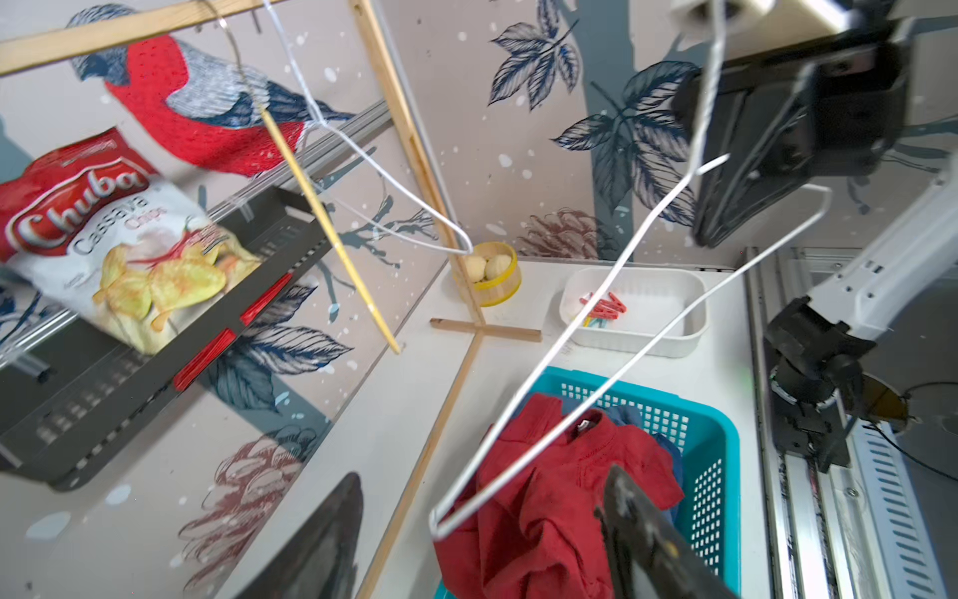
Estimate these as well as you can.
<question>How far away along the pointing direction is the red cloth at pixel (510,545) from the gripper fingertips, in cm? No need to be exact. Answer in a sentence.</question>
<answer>I'd say 10 cm.</answer>
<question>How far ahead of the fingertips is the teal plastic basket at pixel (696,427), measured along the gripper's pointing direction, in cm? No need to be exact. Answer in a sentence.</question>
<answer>It's 24 cm.</answer>
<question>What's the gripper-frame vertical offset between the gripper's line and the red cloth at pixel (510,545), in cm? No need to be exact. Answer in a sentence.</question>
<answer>Go 21 cm down.</answer>
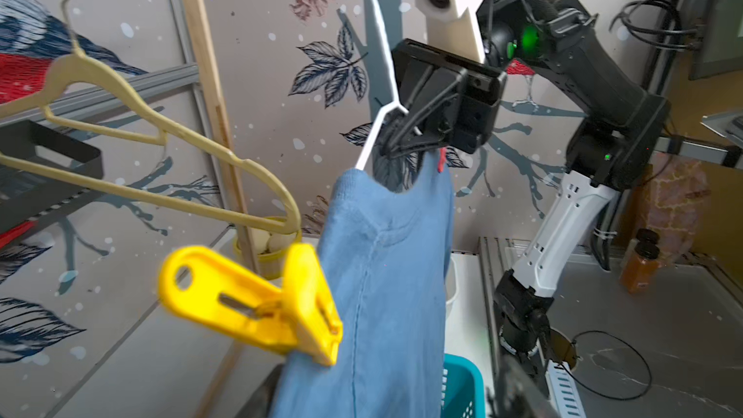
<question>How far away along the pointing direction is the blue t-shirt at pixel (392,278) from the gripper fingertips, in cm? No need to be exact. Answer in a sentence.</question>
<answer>I'd say 5 cm.</answer>
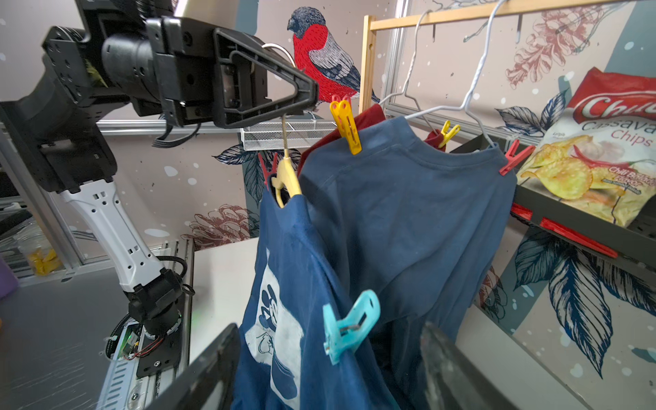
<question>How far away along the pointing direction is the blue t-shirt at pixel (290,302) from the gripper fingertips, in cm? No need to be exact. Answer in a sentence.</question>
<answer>I'd say 10 cm.</answer>
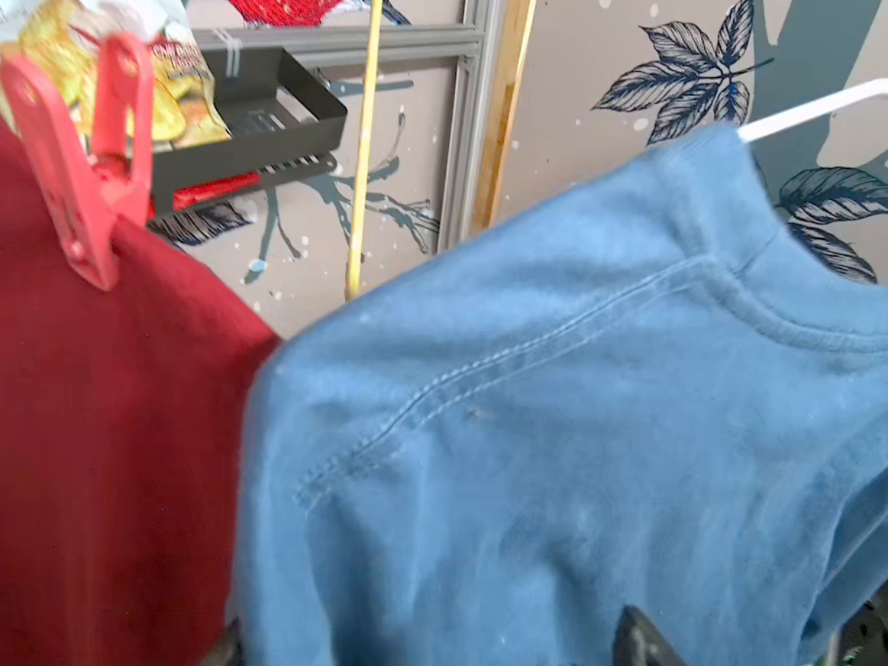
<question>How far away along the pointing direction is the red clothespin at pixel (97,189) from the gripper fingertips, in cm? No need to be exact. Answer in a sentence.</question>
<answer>I'd say 5 cm.</answer>
